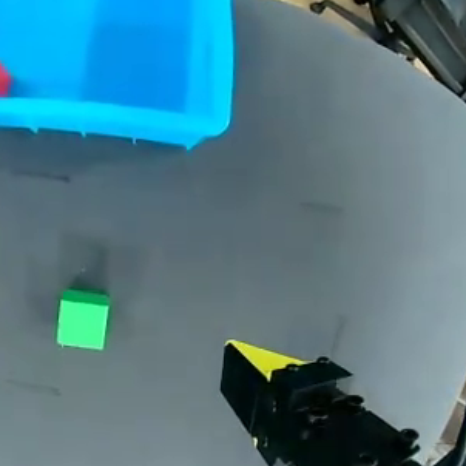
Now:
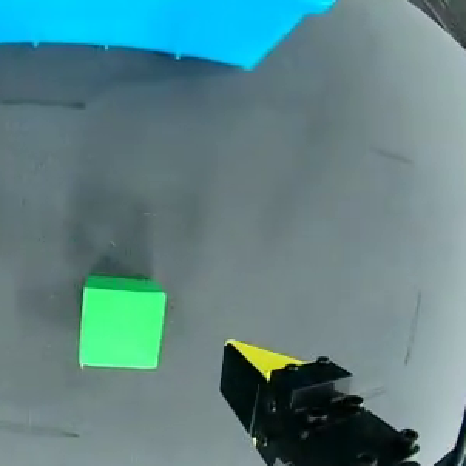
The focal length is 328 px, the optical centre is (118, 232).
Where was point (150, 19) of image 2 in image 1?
[110, 121]
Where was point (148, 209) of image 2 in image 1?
[108, 249]
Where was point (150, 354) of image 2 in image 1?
[99, 340]
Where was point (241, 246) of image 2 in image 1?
[171, 276]
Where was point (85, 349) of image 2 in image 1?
[61, 335]
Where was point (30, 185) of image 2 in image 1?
[32, 230]
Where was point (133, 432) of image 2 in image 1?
[94, 394]
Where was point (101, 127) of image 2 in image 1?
[79, 192]
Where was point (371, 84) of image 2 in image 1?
[310, 145]
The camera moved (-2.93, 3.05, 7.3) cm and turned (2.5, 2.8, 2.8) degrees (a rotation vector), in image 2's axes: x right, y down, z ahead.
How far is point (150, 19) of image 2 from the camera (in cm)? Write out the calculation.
Match in image 1: (110, 121)
Lens distortion: too large to triangulate
Depth ≈ 11.1 cm
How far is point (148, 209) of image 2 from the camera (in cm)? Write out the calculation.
Match in image 1: (108, 249)
Lens distortion: small
Corrected for the turn = (108, 249) rotated by (-2.5, -2.8, -2.8) degrees = (93, 264)
Disparity in x = 93 − 148 = -55 px
Pixels from centre = 93 − 118 = -25 px
Depth = (focal length × move right − pixels from centre × move ahead) / disparity = (328 × (-2.93) − (-25) × 7.3) / (-55) = (-961.04 − (-182.5)) / (-55) = -778.54 / (-55) = 14.2 cm
